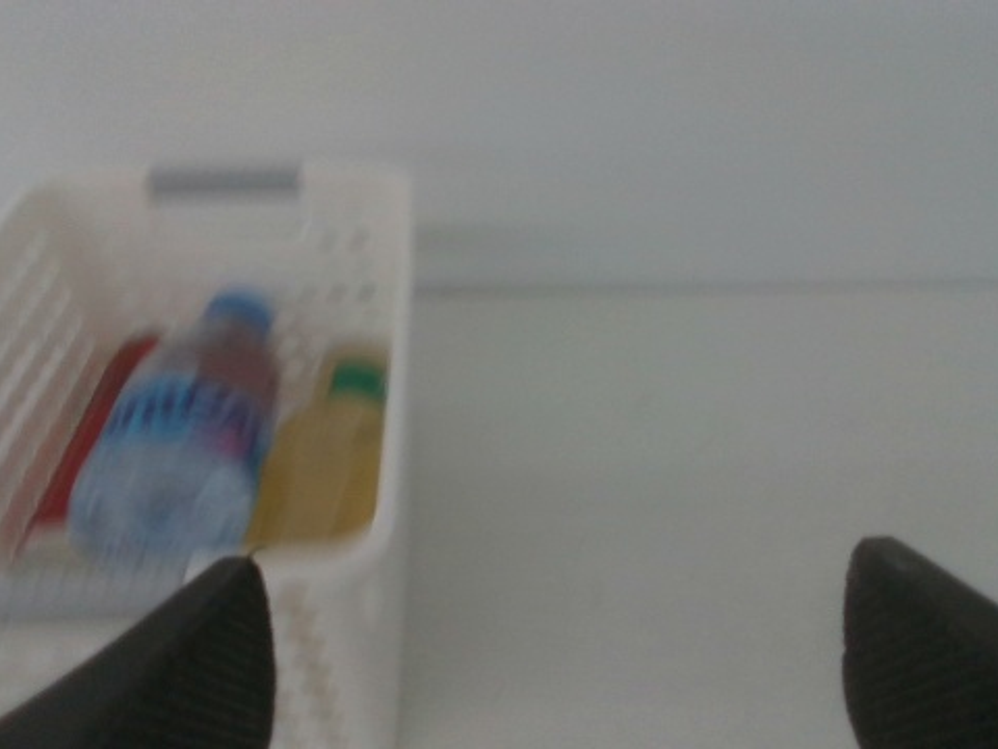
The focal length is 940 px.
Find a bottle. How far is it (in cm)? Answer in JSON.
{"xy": [165, 485], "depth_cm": 36.7}
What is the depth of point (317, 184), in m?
0.450
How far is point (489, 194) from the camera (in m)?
0.588
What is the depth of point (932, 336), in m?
0.592
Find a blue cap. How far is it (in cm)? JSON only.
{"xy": [240, 302], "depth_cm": 47.5}
